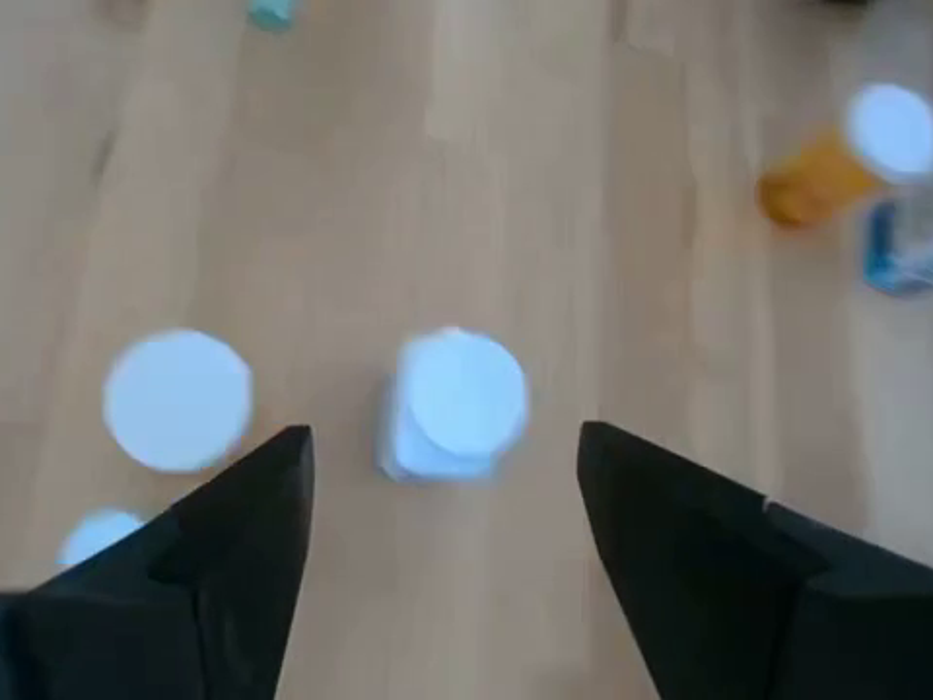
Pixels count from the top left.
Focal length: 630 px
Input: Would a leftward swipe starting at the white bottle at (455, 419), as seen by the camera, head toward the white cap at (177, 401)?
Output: yes
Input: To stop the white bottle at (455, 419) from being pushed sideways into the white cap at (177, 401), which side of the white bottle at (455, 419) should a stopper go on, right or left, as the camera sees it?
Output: left
